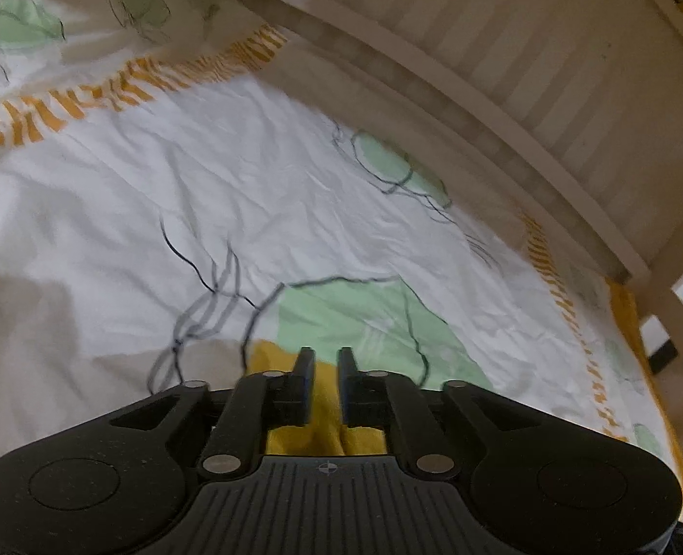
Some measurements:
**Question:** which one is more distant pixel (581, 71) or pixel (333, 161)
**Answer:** pixel (581, 71)

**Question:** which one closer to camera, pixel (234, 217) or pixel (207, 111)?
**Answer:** pixel (234, 217)

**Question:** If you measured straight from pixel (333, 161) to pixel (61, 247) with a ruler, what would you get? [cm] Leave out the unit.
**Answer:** 39.6

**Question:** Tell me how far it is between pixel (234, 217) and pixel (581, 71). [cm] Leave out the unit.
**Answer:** 104.3

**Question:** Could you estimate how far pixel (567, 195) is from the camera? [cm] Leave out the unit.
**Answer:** 88.5

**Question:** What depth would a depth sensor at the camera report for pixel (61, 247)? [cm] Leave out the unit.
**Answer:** 16.6

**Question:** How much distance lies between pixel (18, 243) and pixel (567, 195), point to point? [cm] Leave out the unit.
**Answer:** 114.3

